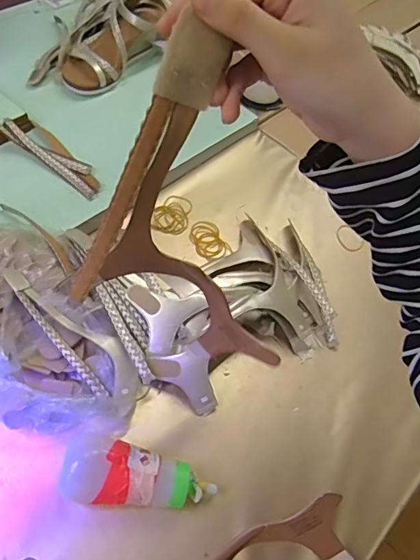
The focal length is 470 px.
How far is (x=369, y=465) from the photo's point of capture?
0.532 m

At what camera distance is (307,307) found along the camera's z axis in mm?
622

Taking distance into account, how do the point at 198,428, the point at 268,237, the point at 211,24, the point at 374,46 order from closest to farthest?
the point at 211,24
the point at 198,428
the point at 268,237
the point at 374,46

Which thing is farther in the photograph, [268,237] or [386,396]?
[268,237]

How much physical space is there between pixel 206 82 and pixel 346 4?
1.153 meters

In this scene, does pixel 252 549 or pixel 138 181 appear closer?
pixel 138 181

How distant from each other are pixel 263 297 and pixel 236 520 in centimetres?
24.7

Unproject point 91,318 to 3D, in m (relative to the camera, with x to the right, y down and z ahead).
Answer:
(-0.137, 0.045, 0.538)

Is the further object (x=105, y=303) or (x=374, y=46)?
(x=374, y=46)

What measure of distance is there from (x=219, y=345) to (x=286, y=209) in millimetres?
304

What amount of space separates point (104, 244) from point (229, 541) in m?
0.341

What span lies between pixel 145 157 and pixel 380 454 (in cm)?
45.0

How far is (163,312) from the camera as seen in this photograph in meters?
0.557

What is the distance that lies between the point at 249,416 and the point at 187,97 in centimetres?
39.6

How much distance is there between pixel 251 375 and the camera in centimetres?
57.5

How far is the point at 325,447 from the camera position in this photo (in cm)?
53.5

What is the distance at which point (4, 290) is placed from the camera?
1.758ft

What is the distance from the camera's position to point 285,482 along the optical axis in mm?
510

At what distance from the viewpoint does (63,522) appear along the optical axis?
0.465m

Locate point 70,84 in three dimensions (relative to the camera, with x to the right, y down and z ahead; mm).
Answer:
(-230, -322, 764)

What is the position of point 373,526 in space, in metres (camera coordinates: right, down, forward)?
(0.171, 0.257, 0.494)

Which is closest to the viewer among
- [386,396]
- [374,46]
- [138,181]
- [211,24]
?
[211,24]

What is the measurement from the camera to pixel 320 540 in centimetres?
47.3
